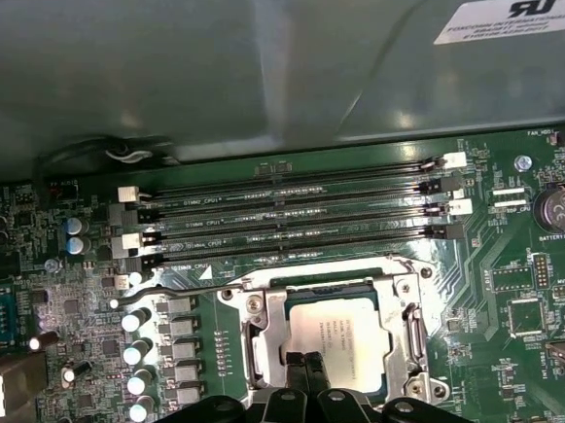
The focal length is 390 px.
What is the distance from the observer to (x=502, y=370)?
18.1 cm

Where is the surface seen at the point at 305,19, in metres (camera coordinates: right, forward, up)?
(0.004, 0.072, 0.036)

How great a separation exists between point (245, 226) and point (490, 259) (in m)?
0.117

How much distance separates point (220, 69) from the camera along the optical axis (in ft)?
0.313

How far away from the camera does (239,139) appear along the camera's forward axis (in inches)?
6.53

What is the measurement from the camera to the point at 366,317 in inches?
6.82

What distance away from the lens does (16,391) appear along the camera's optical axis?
0.519 ft

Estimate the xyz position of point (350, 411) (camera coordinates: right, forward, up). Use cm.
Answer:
(1.8, 10.4, -5.4)

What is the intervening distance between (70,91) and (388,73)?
0.274ft

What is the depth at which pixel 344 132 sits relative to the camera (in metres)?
0.165

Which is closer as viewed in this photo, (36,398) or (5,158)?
(5,158)

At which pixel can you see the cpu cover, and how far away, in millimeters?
(274, 327), 173 millimeters

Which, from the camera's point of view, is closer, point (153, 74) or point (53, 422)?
point (153, 74)

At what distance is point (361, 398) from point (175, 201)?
116 mm

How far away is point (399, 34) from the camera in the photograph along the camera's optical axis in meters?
0.081

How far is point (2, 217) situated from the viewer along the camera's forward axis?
18.2cm

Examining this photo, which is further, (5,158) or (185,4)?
(5,158)
